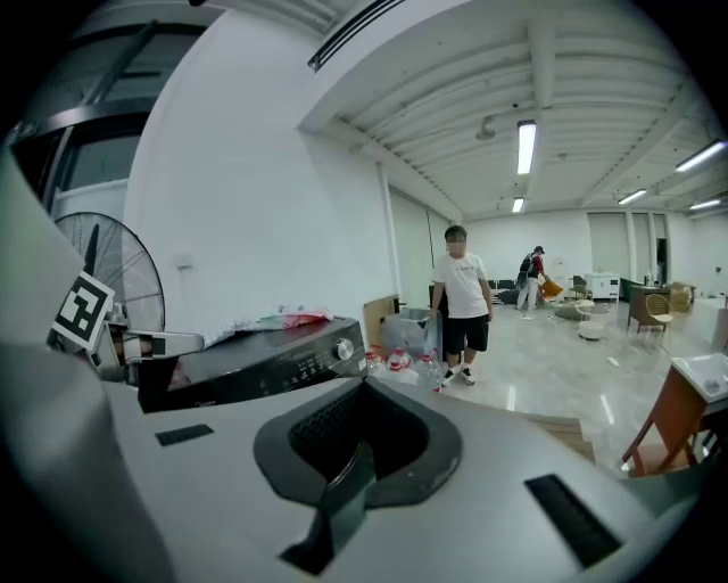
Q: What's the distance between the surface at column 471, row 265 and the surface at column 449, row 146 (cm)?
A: Approximately 174cm.
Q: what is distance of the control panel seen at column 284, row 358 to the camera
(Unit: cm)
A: The depth is 38cm.
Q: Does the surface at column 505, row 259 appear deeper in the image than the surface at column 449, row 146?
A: Yes
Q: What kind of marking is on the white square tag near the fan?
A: A black-and-white blocky marker pattern
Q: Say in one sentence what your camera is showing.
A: A wide fisheye view over a grey gripper mount shows a large white room with two people, a dark appliance, a fan, bottles and scattered furniture.
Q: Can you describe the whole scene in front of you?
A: I'm in a bright, white-walled room with a shiny floor and strip lights on a beamed ceiling. A person in a white T-shirt and black shorts stands near some bottles and a dark appliance with a dial, while another person with a backpack is further back holding something orange-yellow. Chairs and tables are on the right, and a large fan is on the left.
